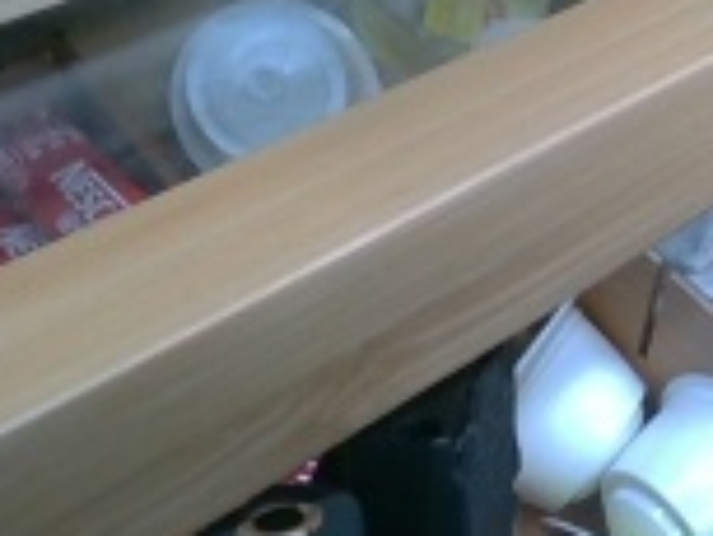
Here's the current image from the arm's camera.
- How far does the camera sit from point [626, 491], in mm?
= 205
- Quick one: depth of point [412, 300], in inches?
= 3.1
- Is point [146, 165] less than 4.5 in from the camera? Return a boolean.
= false
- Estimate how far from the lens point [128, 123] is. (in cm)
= 25.0
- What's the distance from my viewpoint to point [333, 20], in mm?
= 261
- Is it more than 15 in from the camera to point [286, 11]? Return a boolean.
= false
